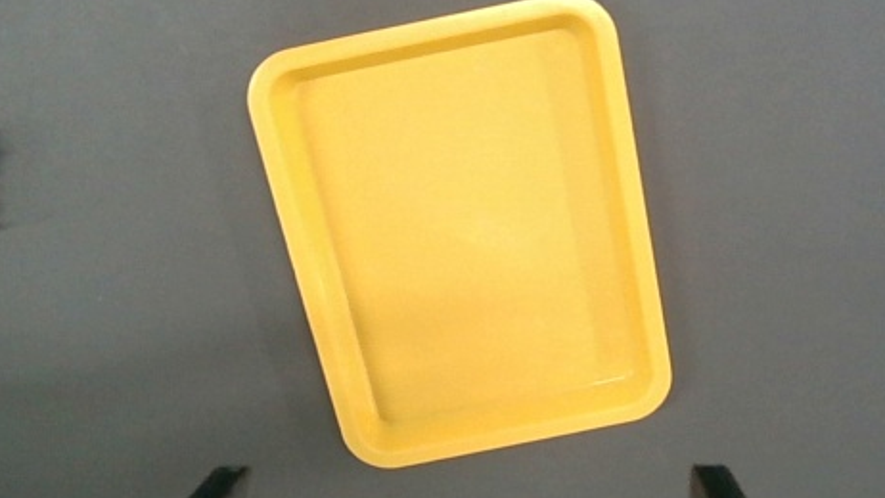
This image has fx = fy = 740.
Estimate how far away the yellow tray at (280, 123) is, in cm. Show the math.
Physical size ~ 33.4 cm
Edges: (423, 22), (507, 445)
Size in pixels = sqrt((507 - 423)**2 + (445 - 22)**2) = 431 px
Distance = focal length * physical size / size in pixels = 740 * 33.4 / 431 = 57.3 cm
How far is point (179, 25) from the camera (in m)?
0.539
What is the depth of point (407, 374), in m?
0.606
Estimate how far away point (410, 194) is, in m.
0.570
